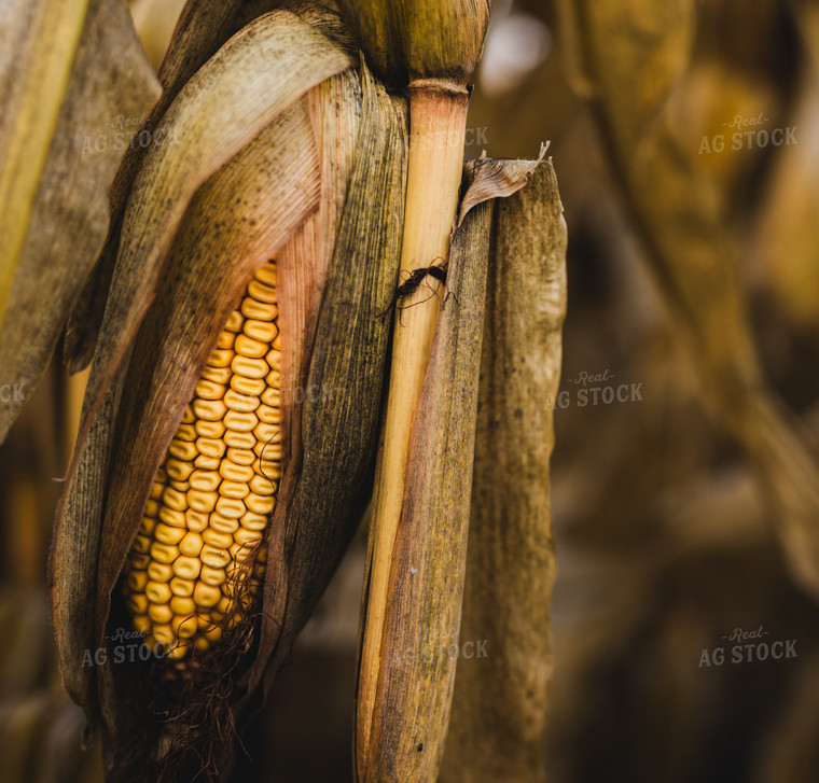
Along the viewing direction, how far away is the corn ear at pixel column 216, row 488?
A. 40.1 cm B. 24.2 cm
B
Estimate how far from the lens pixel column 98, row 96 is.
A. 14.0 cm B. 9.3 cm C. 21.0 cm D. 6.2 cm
C
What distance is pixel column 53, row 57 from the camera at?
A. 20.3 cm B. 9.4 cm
A
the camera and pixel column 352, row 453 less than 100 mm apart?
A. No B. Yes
A
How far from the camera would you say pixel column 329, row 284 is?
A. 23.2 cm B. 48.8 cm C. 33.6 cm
A
